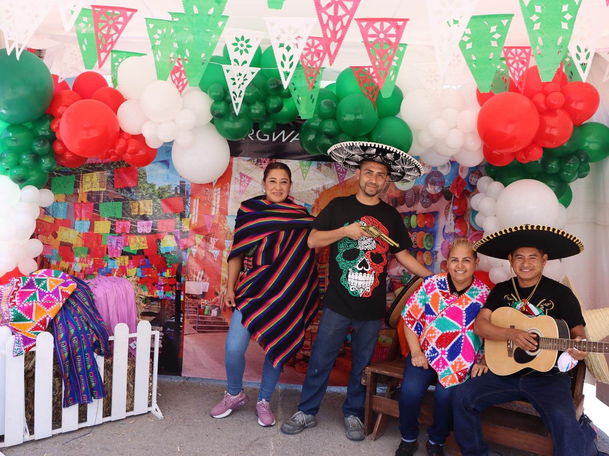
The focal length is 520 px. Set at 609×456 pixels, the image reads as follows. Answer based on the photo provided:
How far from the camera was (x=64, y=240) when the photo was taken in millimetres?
4367

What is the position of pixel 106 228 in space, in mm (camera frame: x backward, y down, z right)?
(-4376, 2, -1664)

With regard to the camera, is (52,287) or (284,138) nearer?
(52,287)

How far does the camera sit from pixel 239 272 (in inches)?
154

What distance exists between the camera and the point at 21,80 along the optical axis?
3.34 m

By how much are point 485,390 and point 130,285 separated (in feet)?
8.07

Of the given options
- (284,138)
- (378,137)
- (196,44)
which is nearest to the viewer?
(196,44)

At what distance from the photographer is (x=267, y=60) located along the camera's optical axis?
11.6ft

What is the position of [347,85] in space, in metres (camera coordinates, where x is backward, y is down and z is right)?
(-3.60, -0.98, 0.30)

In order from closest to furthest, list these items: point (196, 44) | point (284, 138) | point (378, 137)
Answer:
point (196, 44) < point (378, 137) < point (284, 138)

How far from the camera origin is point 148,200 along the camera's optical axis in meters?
4.36

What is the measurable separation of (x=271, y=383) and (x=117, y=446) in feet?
3.50

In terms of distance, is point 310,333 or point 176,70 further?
point 310,333

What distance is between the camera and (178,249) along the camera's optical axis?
4380 mm

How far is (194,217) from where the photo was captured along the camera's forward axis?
4382mm

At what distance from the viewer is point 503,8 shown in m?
3.48

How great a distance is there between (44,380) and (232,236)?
5.96 ft

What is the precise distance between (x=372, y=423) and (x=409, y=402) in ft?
1.63

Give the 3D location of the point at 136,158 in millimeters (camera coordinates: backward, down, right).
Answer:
(-3761, -501, -1215)

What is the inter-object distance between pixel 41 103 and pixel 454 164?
10.3ft

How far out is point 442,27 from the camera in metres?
2.76

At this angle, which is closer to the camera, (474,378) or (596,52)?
(474,378)

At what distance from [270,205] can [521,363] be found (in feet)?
6.26
